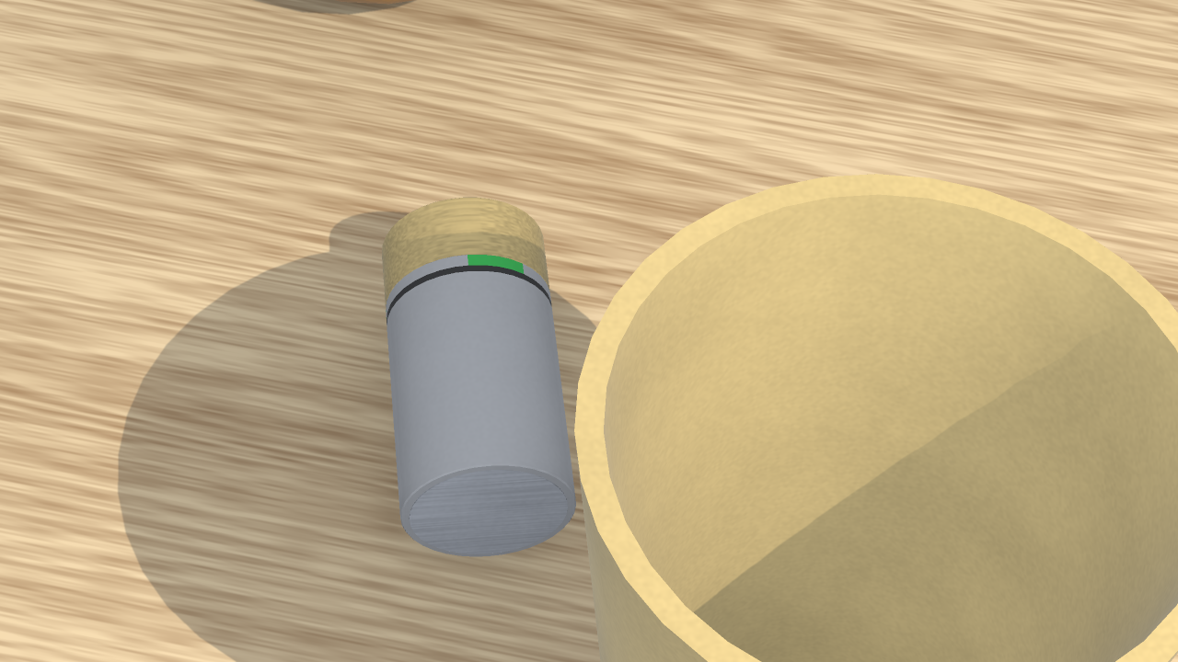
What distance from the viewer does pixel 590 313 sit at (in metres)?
0.37

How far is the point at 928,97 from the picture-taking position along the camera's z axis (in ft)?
1.31

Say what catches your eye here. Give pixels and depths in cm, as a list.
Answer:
- battery [475,380]: 32.8 cm

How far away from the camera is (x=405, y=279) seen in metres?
0.34

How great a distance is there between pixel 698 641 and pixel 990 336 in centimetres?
6.6

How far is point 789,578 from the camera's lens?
0.30 m

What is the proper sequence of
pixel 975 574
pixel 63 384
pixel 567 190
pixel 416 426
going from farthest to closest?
pixel 567 190, pixel 63 384, pixel 416 426, pixel 975 574

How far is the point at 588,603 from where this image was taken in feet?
1.10

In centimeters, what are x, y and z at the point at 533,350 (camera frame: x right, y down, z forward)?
(-0.8, 0.3, 33.6)

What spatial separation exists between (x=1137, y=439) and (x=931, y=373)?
0.03 metres

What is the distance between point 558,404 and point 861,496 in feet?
0.20

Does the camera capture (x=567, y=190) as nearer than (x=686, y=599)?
No

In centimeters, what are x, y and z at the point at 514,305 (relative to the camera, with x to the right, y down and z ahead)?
(-1.1, -0.4, 33.9)

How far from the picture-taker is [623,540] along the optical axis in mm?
223

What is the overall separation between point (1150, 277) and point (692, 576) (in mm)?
124

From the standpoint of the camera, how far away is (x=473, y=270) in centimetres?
34.0

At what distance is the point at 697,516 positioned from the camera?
11.19 inches

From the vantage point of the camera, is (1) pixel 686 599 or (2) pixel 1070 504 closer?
(2) pixel 1070 504
